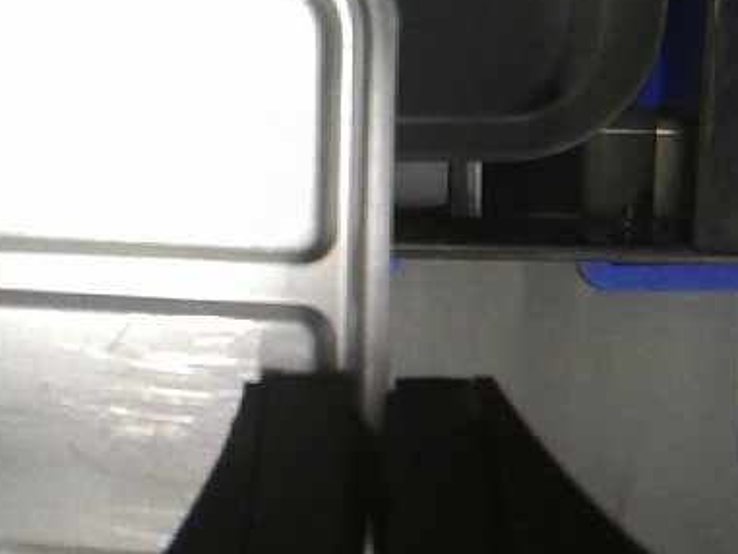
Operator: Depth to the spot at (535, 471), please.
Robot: 9.5 cm or so.
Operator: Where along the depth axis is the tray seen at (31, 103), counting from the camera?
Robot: 12.8 cm.
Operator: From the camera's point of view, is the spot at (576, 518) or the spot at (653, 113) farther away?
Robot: Probably the spot at (653, 113).
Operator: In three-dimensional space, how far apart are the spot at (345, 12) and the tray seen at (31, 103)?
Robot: They're about 4.5 cm apart.
